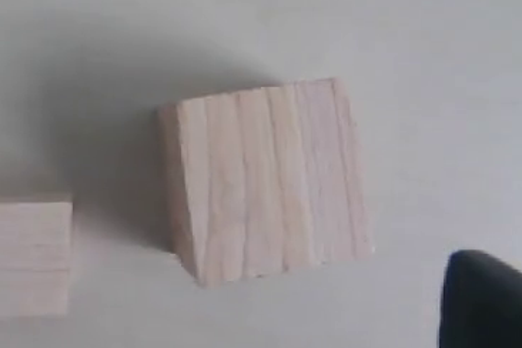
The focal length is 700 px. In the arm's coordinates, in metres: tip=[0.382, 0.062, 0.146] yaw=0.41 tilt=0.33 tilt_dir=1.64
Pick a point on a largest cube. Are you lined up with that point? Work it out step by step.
Largest cube: pixel (263, 169)
Going straight down, the gripper lands at: (116, 179)
Offset right in the image ≈ 0.044 m
Offset up in the image ≈ 0.013 m
Image right, in the arm's axes = (cos(yaw), sin(yaw)) = (cos(0.41), sin(0.41)) = (0.917, 0.399)
Image up, in the arm's axes = (-sin(yaw), cos(yaw)) = (-0.399, 0.917)
Move = offset right × image right + offset up × image up = 0.044 × (0.917, 0.399) + 0.013 × (-0.399, 0.917) = (0.035, 0.029) m
New position = tip + move = (0.382, 0.062) + (0.035, 0.029) = (0.417, 0.091) m
Length of the move = √(0.035² + 0.029²) = 0.045 m
Lined up (within 0.02 m)? 0.045 ≥ 0.02, so no
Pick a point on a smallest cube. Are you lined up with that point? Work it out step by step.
Smallest cube: pixel (9, 243)
Going straight down, the gripper lands at: (116, 179)
Offset right in the image ≈ -0.039 m
Offset up in the image ≈ -0.016 m
Image right, in the arm's axes = (cos(yaw), sin(yaw)) = (cos(0.41), sin(0.41)) = (0.917, 0.399)
Image up, in the arm's axes = (-sin(yaw), cos(yaw)) = (-0.399, 0.917)
Move = offset right × image right + offset up × image up = -0.039 × (0.917, 0.399) + (-0.016) × (-0.399, 0.917) = (-0.029, -0.030) m
New position = tip + move = (0.382, 0.062) + (-0.029, -0.030) = (0.353, 0.032) m
Length of the move = √((-0.029)² + (-0.030)²) = 0.042 m
Lined up (within 0.02 m)? 0.042 ≥ 0.02, so no
